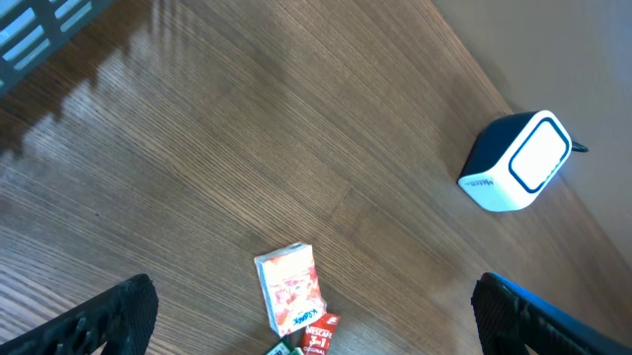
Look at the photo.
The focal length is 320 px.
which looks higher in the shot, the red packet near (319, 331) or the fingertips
the fingertips
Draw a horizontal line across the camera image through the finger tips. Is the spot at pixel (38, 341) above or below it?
below
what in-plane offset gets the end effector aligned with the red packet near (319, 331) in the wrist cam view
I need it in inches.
0.1 inches right and 8.5 inches down
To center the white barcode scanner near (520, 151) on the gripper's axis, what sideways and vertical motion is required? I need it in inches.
9.9 inches right and 2.8 inches down
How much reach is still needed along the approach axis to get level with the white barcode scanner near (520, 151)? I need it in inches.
11.7 inches
